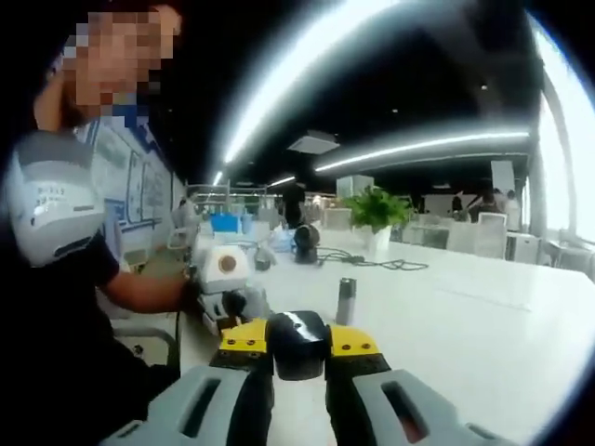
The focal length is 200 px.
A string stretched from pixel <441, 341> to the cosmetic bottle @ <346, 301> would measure 18.0 cm.
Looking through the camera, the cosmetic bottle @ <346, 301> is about 30.3 cm away.
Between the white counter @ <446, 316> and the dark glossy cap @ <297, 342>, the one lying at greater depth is the white counter.
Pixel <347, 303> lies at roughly 30.2 cm from the camera.
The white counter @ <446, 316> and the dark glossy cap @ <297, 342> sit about 36.6 cm from each other.
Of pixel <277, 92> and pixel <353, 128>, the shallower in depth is pixel <277, 92>.
